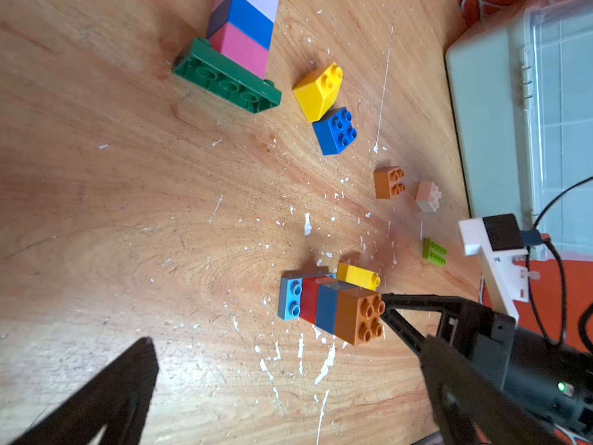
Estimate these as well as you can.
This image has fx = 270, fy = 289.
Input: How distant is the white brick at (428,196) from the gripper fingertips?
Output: Close to 14.3 inches.
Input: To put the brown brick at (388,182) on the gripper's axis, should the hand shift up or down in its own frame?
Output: Go down.
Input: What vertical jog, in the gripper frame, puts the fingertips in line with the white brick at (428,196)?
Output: Move the gripper 3.4 inches down.
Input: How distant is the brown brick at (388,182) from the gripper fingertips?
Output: Something like 10.1 inches.
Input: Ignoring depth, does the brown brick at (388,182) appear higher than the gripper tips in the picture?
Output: Yes.
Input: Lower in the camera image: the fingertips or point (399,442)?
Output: Point (399,442) is lower in the camera image.
